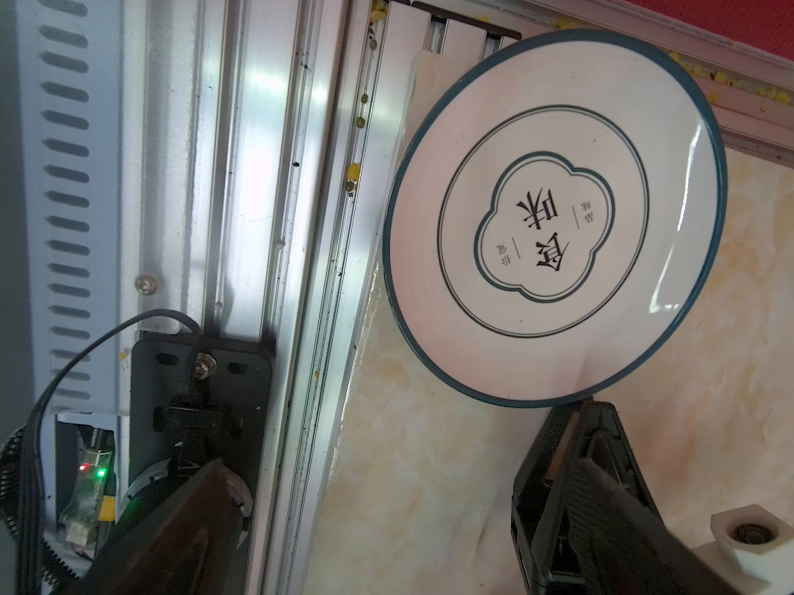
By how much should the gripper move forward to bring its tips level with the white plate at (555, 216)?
13 cm more.
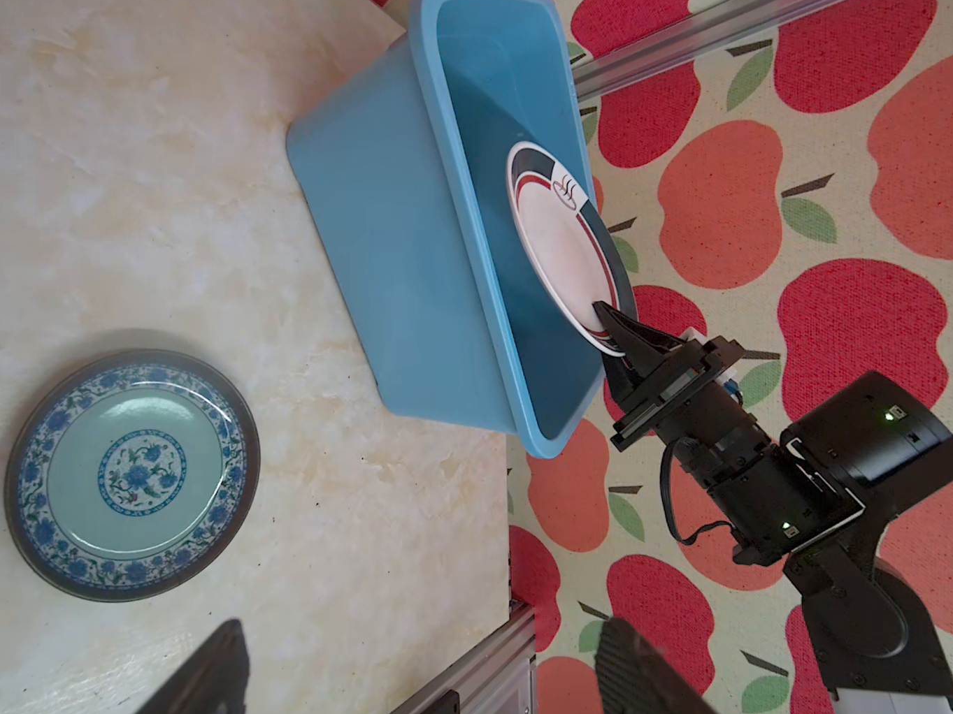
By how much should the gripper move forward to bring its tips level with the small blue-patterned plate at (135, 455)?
20 cm more.
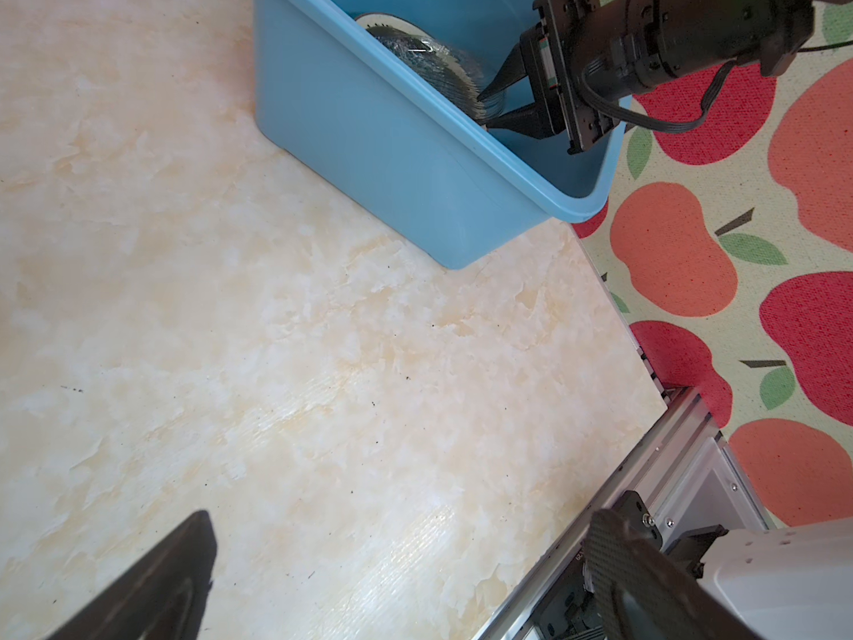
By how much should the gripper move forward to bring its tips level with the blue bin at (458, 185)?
26 cm more.
